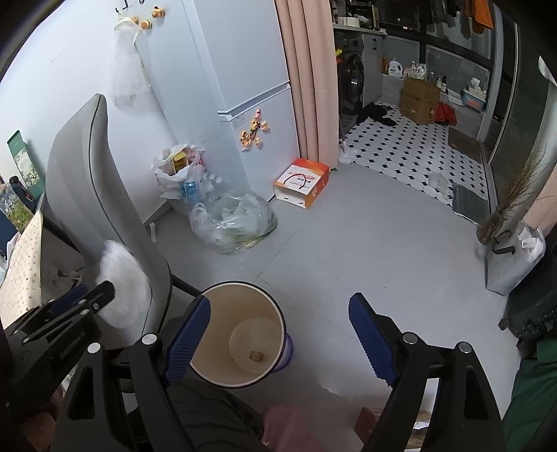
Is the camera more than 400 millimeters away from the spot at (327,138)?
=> Yes.
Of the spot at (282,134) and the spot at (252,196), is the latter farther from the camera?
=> No.
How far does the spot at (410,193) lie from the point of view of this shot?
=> 1071 millimeters.
